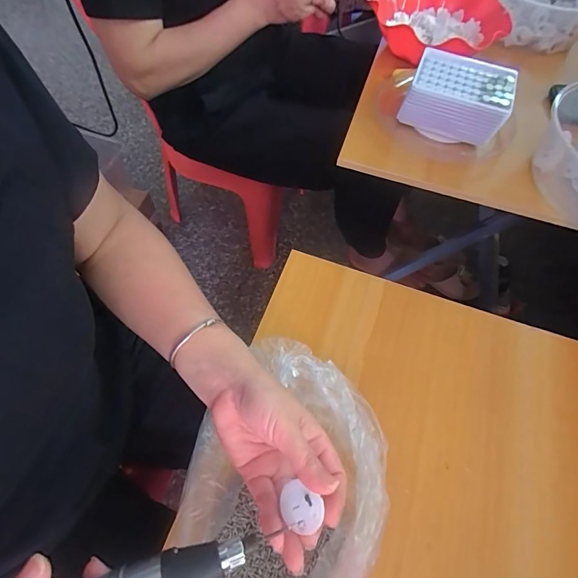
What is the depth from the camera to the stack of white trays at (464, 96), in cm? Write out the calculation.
Edges: (409, 88), (510, 115)
Real size parallel to the image plane ≈ 14.5 cm
Size in pixels = √((510 − 409)² + (115 − 88)²) = 105 px
Focal length ≈ 380 px
Distance from the camera = focal length × real size / size in pixels = 380 × 14.5 / 105 = 52.5 cm
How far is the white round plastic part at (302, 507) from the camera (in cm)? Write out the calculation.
Edges: (299, 479), (299, 535)
Real size parallel to the image plane ≈ 3.8 cm
Size in pixels = 535 − 479 = 56 px
Distance from the camera = focal length × real size / size in pixels = 380 × 3.8 / 56 = 25.8 cm
